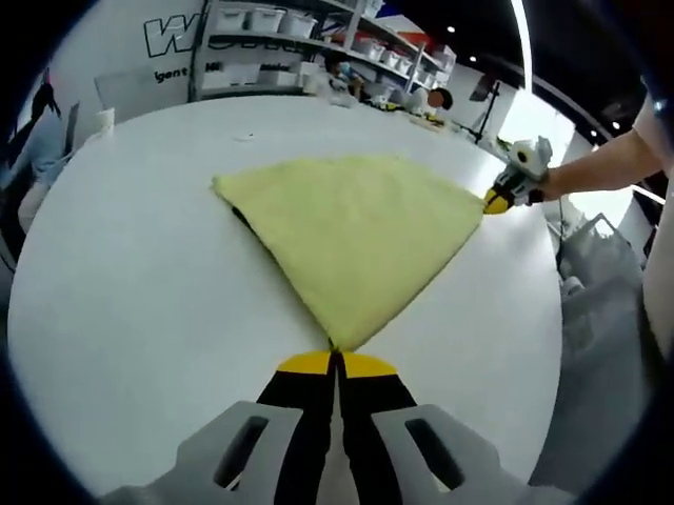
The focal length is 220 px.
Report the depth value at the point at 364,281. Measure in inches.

6.6 inches

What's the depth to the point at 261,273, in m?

0.153 metres

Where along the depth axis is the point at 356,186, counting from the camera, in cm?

27.5 centimetres

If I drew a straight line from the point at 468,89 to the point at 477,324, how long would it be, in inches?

236.1 inches

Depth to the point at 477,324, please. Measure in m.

0.163 metres

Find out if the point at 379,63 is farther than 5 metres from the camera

no

